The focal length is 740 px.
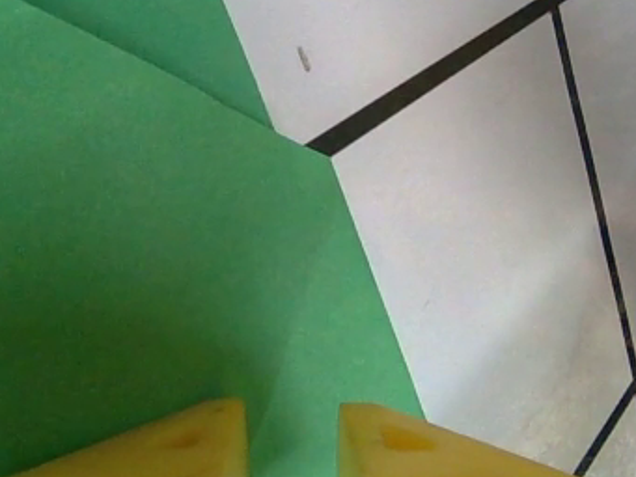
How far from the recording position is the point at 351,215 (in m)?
0.116

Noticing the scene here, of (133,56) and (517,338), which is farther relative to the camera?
(517,338)

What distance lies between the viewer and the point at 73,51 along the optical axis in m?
0.076

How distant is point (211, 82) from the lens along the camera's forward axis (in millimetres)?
94

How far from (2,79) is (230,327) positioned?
0.041 meters

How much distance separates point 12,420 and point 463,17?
4.02 inches

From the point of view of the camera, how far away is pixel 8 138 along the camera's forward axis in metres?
0.072

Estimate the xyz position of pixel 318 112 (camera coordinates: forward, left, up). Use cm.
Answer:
(11.0, 0.0, 1.9)

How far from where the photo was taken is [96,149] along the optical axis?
0.259 ft

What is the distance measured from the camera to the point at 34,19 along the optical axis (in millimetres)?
73

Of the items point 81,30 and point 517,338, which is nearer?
point 81,30

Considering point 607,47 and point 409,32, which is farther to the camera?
point 607,47

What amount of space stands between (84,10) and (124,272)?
30mm

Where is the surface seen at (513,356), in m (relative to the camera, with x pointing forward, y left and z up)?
(0.153, -0.039, -0.023)

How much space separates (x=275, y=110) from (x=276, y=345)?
0.033 meters

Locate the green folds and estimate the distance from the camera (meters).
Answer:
(56,185), 0.076 meters

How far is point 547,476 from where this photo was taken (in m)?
0.075

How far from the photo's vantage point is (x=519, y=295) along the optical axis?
0.153 metres
